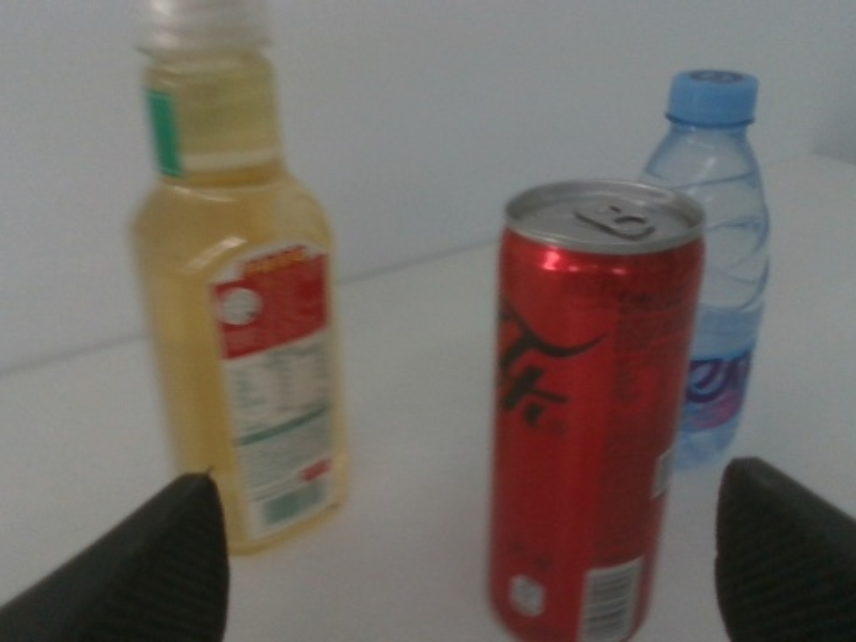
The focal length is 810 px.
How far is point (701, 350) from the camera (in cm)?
31.8
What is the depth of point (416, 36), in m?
0.490
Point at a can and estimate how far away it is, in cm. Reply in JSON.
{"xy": [594, 409], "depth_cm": 21.5}
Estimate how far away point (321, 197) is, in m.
0.504
